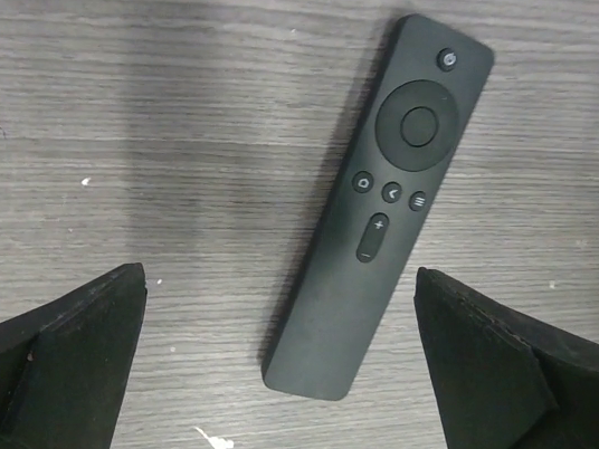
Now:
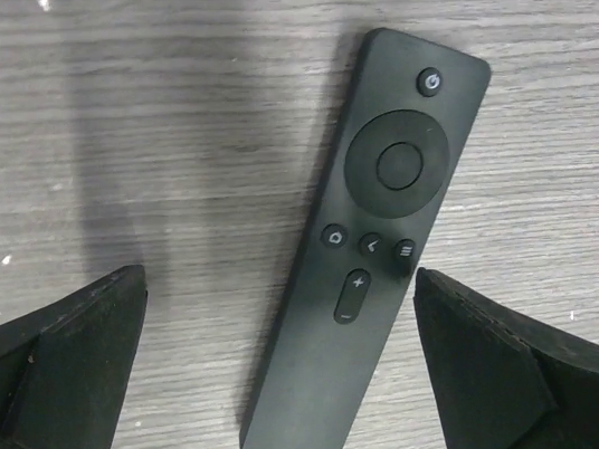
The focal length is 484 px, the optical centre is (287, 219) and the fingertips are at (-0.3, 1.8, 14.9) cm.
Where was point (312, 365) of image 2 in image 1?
[333, 302]
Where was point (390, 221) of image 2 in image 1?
[409, 173]
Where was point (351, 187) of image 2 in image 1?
[379, 140]
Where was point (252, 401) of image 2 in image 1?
[274, 337]
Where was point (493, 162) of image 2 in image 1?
[491, 138]
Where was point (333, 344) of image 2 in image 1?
[353, 282]
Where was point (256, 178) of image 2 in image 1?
[300, 131]
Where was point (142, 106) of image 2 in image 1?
[216, 60]
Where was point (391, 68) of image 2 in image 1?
[418, 46]
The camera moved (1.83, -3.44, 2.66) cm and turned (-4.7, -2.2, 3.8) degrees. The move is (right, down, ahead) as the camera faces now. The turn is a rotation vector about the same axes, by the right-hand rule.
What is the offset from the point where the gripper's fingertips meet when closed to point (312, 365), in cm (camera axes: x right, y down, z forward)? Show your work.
Match in image 1: (333, 302)
Lens distortion: small
With the camera's turn undone = (333, 302) rotated by (4.7, 2.2, -3.8) degrees = (355, 258)
Parallax in y = 258 - 365 = -107 px
Pixels from centre = 258 - 219 = 39 px
Depth = (focal length * move down - pixels from centre * move ahead) / parallax = (484 * (-3.44) - 39 * 2.66) / (-107) = (-1664.96 - 103.74) / (-107) = -1768.7 / (-107) = 16.5 cm
Right of the camera = (x - centre x) * depth / focal length = (312 - 287) * 16.5 / 484 = 0.9 cm
Down from the camera = (y - centre y) * depth / focal length = (365 - 219) * 16.5 / 484 = 5.0 cm
Offset = (right, down, depth) - fingertips = (0.9, 5.0, 16.5) - (-0.3, 1.8, 14.9) = (1.2, 3.2, 1.6) cm
Between the fingers? no
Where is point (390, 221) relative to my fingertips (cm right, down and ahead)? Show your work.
Match in image 1: (409, 173)
Lens distortion: small
With the camera's turn undone = (409, 173) rotated by (4.7, 2.2, -3.8) degrees = (426, 123)
Parallax in y = 123 - 221 = -98 px
Pixels from centre = 123 - 219 = -96 px
Depth = (focal length * move down - pixels from centre * move ahead) / parallax = (484 * (-3.44) - (-96) * 2.66) / (-98) = (-1664.96 - (-255.36)) / (-98) = -1409.6 / (-98) = 14.4 cm
Right of the camera = (x - centre x) * depth / focal length = (390 - 287) * 14.4 / 484 = 3.1 cm
Down from the camera = (y - centre y) * depth / focal length = (221 - 219) * 14.4 / 484 = 0.1 cm
Offset = (right, down, depth) - fingertips = (3.1, 0.1, 14.4) - (-0.3, 1.8, 14.9) = (3.4, -1.7, -0.5) cm
Between the fingers? maybe
